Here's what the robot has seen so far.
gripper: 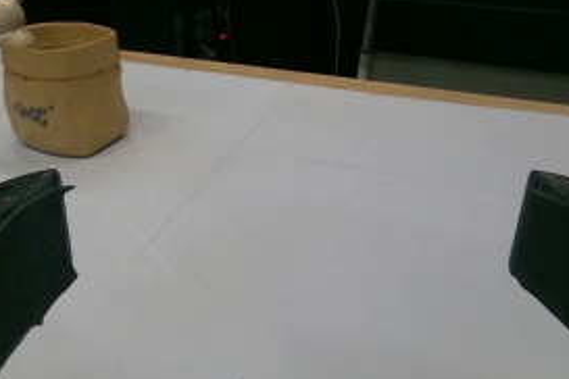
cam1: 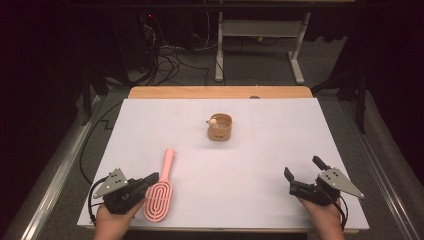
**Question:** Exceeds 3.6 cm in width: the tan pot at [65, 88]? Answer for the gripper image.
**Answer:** Yes

